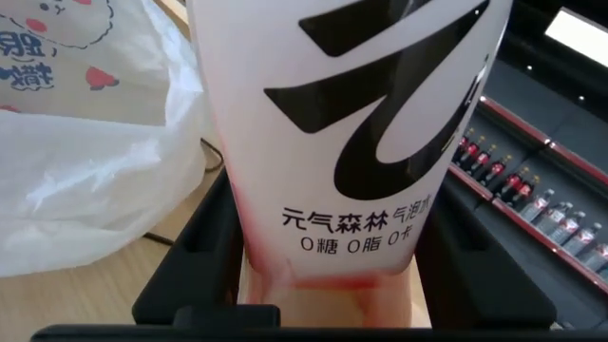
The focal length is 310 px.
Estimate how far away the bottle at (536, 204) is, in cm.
146.5
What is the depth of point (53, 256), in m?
0.176
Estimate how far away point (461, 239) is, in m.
0.084
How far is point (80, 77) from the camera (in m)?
0.338
